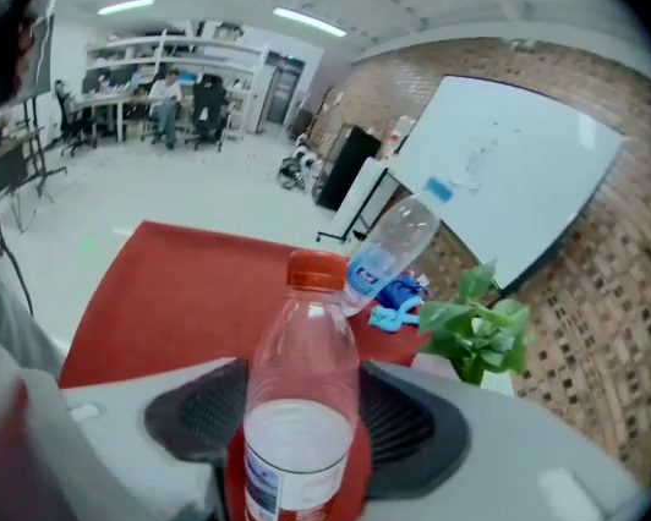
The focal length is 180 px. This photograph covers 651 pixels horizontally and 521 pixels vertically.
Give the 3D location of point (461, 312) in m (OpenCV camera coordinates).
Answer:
(0.167, 0.060, 0.196)

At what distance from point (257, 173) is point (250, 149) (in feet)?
3.81

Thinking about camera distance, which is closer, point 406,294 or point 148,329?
point 148,329

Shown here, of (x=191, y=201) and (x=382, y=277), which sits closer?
(x=382, y=277)

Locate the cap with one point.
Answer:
(317, 270)

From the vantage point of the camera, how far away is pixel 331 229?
225.0 centimetres

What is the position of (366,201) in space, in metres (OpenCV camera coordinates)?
(0.390, -0.558, 1.703)

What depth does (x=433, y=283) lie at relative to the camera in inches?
51.84

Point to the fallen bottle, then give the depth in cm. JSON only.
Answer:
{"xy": [300, 424], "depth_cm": 6.7}

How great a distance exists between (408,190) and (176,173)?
252.2 cm

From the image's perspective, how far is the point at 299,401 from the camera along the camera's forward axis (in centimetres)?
7.0

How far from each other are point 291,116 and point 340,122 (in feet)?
10.23

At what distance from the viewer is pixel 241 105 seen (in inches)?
120.25

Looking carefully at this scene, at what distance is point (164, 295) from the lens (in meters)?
0.19

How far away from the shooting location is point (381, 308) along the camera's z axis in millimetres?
348

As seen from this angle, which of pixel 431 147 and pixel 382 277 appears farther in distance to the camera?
pixel 431 147

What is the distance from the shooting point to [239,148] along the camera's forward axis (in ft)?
9.85

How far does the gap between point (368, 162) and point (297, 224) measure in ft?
3.25

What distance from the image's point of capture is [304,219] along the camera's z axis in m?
2.16
